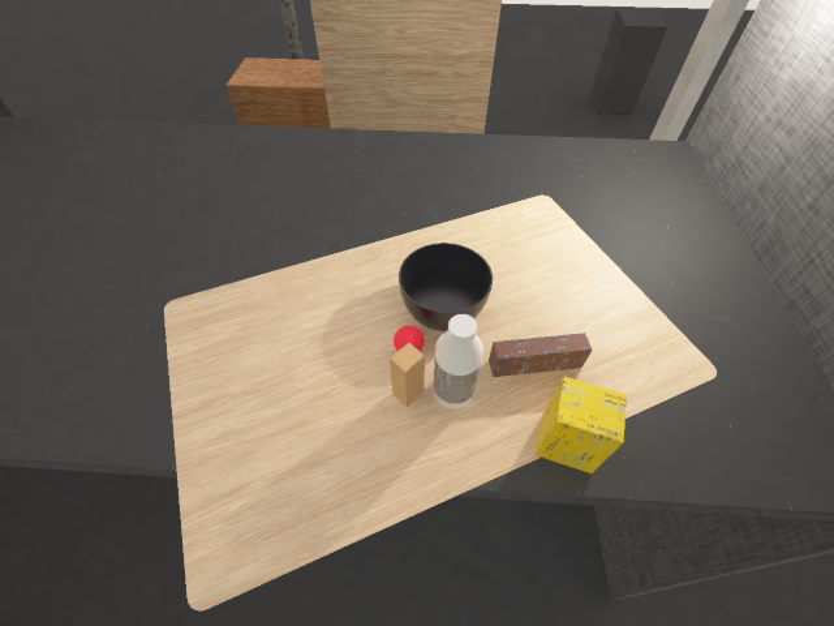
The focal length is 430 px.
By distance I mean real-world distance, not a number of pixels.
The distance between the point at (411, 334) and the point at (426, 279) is 14 cm.
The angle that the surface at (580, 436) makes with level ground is 89°.
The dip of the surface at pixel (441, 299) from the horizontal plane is 0°.
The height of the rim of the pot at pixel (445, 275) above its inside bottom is 6 cm.
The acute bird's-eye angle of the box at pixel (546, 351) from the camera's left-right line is 7°.
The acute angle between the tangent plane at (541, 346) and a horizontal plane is 0°.
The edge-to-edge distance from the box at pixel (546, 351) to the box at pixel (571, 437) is 6 cm.
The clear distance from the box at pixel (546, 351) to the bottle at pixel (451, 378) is 3 cm.
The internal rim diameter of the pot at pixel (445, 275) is 13 cm.
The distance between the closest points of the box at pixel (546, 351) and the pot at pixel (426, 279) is 5 cm.
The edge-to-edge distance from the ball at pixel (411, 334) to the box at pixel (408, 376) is 3 cm.
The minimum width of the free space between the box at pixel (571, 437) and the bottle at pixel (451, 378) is 9 cm.
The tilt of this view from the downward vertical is 38°.
